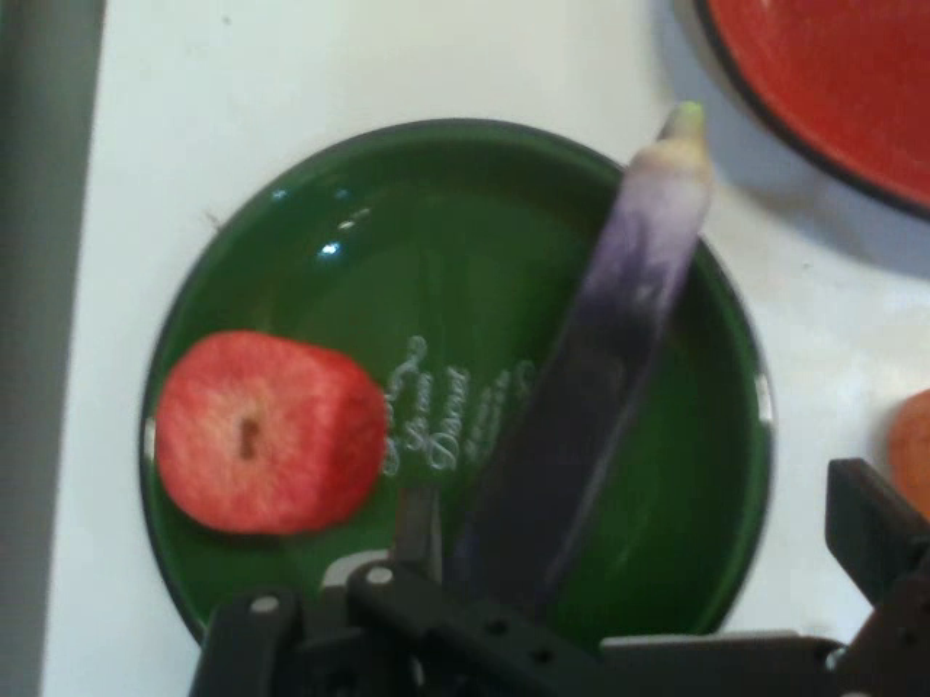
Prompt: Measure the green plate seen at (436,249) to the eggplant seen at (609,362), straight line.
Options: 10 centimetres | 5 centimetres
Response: 10 centimetres

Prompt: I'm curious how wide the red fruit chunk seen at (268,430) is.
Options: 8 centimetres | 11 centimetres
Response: 8 centimetres

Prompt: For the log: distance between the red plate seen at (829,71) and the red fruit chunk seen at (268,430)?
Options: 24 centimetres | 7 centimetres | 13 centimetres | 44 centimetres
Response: 24 centimetres

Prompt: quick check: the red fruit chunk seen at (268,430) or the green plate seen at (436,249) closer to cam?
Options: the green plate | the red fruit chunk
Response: the red fruit chunk

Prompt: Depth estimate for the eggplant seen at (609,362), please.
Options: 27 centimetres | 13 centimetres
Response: 27 centimetres

